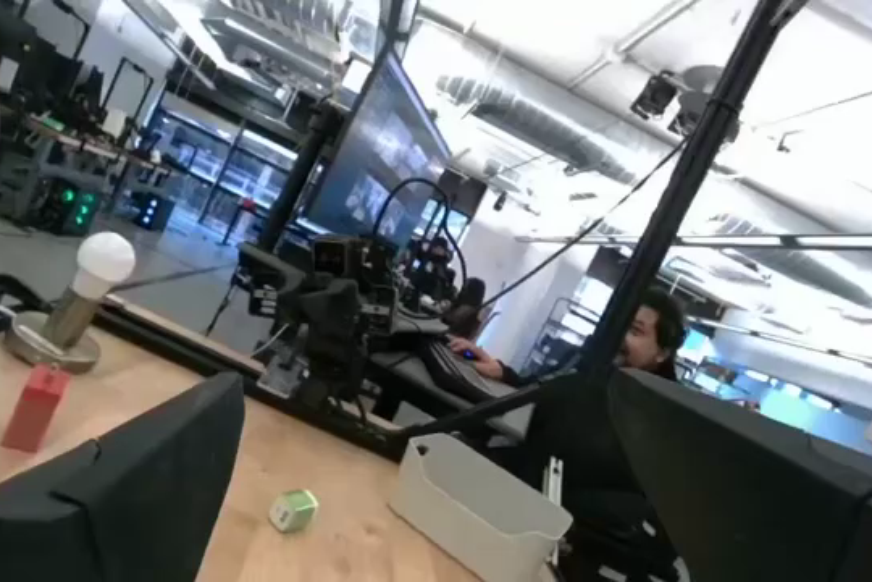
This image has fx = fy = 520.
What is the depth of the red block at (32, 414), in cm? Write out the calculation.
Actual span ~ 6.6 cm
Edge pixels: (18, 449), (53, 367)
Span in pixels = sqrt((53 - 18)**2 + (449 - 367)**2) = 89 px
Distance from the camera = focal length * actual span / span in pixels = 520 * 6.6 / 89 = 38.6 cm
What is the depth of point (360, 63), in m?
4.581
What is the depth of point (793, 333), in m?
4.481
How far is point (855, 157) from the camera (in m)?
3.151
